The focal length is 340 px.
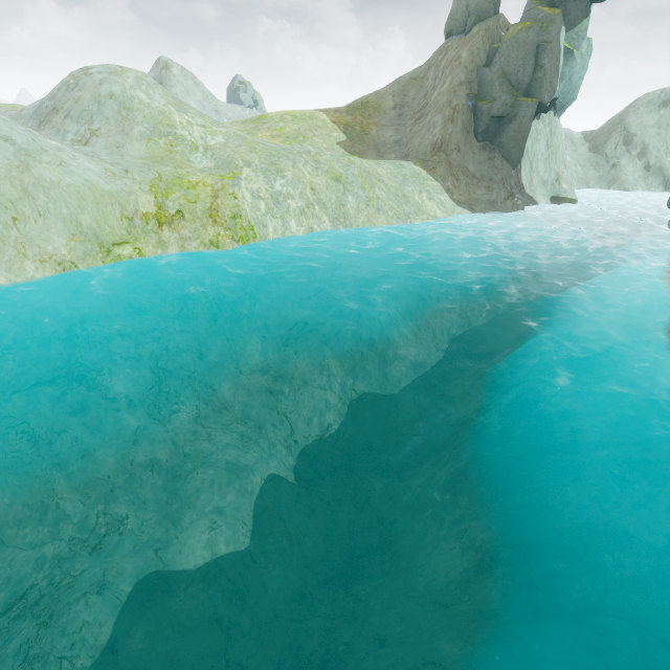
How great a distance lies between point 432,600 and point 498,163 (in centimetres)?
3293

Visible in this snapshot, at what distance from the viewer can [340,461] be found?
15953 millimetres

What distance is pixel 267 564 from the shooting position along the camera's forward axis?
11469 mm

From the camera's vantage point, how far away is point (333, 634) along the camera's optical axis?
36.3ft

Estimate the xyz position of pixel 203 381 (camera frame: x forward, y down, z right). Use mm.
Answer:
(13805, 1920, -5414)

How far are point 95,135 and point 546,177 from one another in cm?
3873

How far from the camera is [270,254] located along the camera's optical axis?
59.7 feet

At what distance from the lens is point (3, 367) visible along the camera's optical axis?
10.9m

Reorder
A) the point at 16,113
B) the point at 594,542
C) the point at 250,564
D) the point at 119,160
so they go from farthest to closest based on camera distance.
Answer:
the point at 16,113
the point at 119,160
the point at 250,564
the point at 594,542

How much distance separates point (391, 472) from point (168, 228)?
15733mm

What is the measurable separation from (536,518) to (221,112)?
72888 millimetres

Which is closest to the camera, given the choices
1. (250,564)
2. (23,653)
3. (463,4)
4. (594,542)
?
(594,542)

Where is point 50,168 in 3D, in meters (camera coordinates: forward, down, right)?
(13.84, -6.90, -11.75)

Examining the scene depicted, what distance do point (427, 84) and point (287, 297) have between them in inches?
1246

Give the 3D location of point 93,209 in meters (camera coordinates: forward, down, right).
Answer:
(14.55, -5.43, -10.48)

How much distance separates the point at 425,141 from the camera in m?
30.3

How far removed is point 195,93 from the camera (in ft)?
189

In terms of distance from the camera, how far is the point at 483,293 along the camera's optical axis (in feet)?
77.3

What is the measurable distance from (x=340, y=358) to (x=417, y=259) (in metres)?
9.56

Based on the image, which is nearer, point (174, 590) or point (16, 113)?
point (174, 590)

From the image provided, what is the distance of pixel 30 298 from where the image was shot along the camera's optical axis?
1221cm

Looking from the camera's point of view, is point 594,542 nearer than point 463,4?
Yes

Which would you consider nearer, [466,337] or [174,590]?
[174,590]
